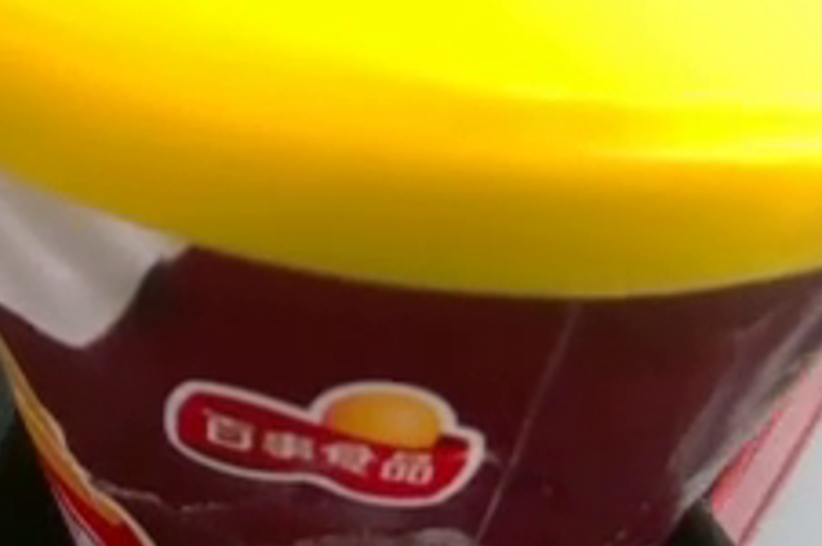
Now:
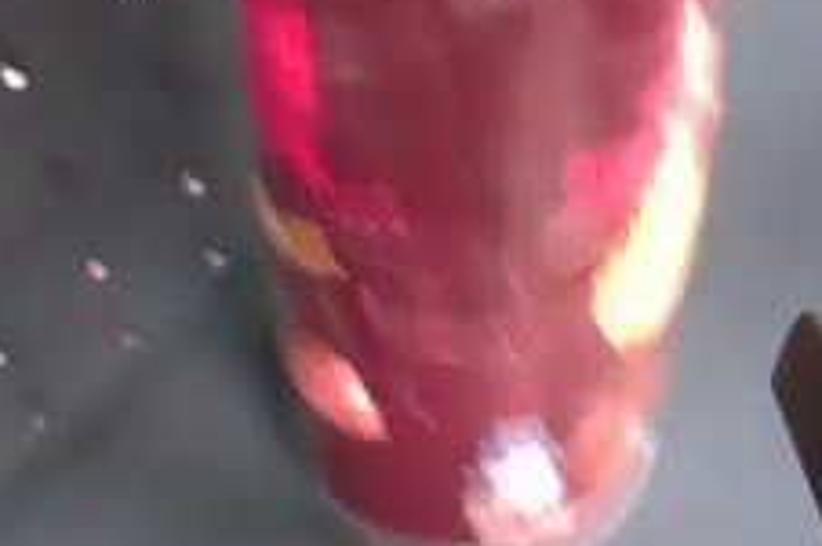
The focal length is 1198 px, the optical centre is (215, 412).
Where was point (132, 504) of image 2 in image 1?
out of view
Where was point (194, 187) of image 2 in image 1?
out of view
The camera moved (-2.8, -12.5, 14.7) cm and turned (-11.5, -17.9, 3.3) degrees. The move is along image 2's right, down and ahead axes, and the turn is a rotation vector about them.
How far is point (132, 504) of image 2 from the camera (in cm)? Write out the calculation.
In image 1: out of view, so can't triangulate
Depth by eye ≈ 23.8 cm
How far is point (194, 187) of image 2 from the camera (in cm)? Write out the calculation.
In image 1: out of view, so can't triangulate
Depth by eye ≈ 23.2 cm
